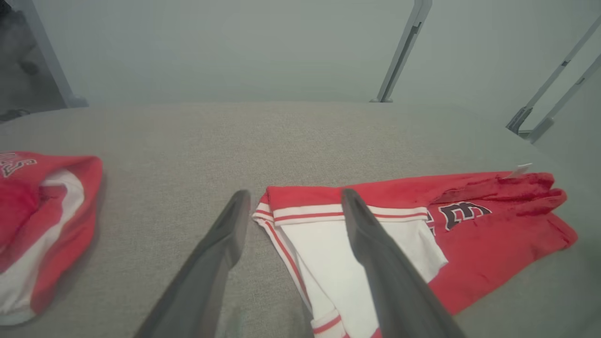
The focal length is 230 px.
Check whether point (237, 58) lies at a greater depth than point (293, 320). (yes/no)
yes
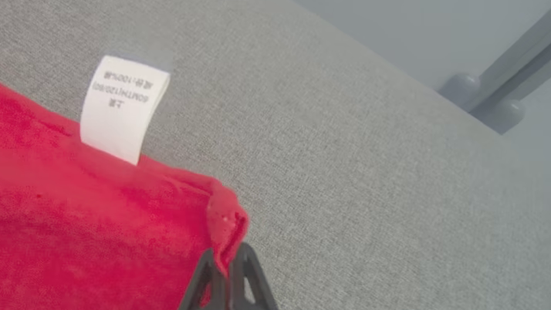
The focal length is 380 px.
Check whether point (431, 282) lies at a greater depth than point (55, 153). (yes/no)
yes
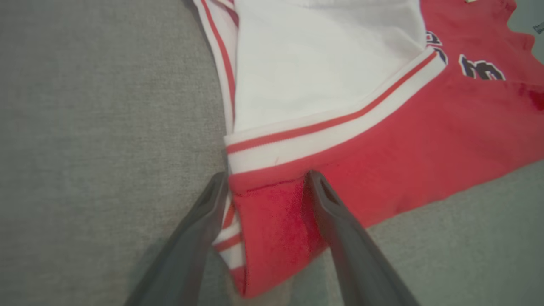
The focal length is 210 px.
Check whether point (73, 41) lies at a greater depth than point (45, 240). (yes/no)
yes
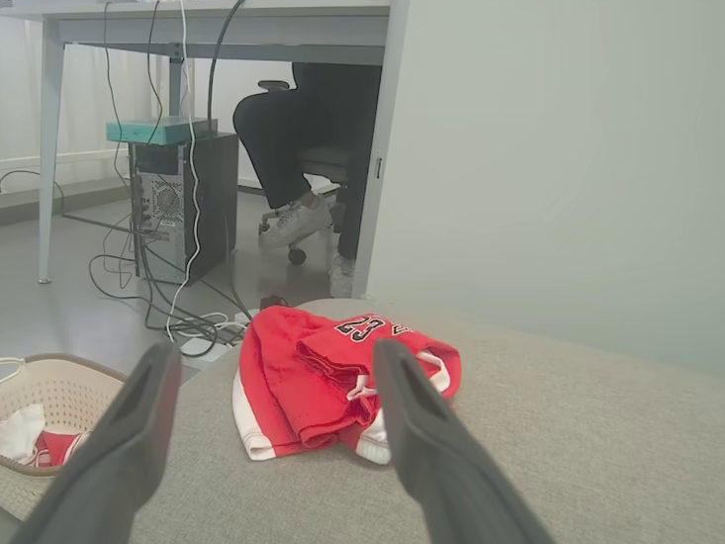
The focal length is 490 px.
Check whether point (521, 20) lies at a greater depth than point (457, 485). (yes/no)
yes
